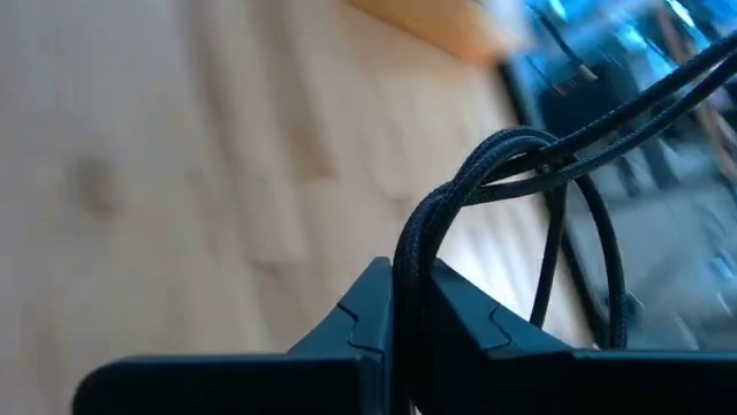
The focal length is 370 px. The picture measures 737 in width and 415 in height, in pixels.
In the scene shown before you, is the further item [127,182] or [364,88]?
[364,88]

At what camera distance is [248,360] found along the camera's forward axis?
36 millimetres

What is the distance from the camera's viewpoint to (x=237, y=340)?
208mm

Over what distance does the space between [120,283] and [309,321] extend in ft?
0.351

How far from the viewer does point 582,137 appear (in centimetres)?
11.3

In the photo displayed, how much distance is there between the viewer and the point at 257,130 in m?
0.254

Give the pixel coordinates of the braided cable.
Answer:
(462,189)

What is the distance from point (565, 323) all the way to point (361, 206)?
32.8 cm

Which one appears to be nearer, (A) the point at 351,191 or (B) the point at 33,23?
(B) the point at 33,23

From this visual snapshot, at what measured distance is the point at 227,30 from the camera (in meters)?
0.262

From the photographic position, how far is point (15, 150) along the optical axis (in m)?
0.170

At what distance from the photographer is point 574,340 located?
45.5 cm

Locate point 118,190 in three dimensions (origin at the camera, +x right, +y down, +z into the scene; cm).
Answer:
(-13.4, -0.9, 19.1)

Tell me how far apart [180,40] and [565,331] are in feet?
1.602

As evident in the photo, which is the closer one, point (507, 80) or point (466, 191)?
point (466, 191)

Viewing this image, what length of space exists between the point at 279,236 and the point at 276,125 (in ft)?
0.268

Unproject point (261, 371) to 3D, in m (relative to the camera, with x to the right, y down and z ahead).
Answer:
(-0.011, 0.015, 0.035)

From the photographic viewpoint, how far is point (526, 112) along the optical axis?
20.26 inches
